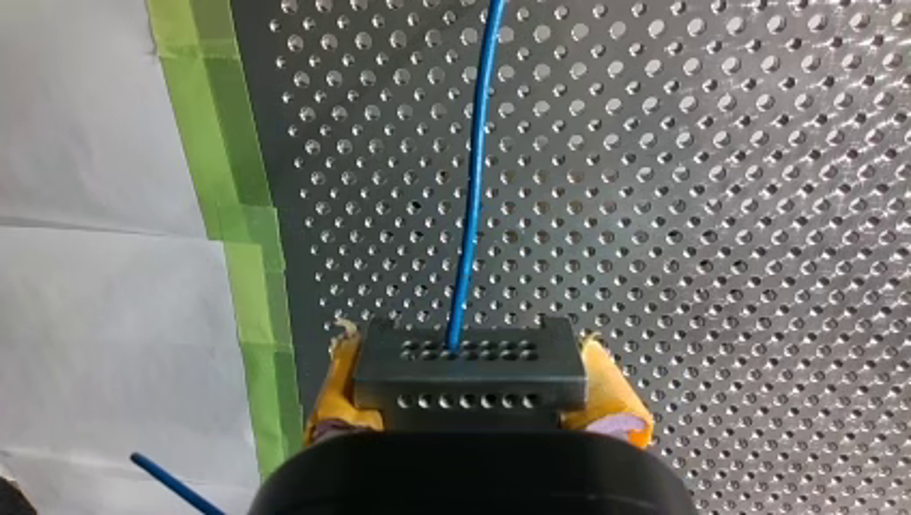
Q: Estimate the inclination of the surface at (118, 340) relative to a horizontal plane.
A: 4 degrees.
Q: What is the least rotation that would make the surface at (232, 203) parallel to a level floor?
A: 1 degree.
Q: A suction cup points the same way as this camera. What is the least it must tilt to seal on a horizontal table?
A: 27 degrees.
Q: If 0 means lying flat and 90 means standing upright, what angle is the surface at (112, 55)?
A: 1 degree.
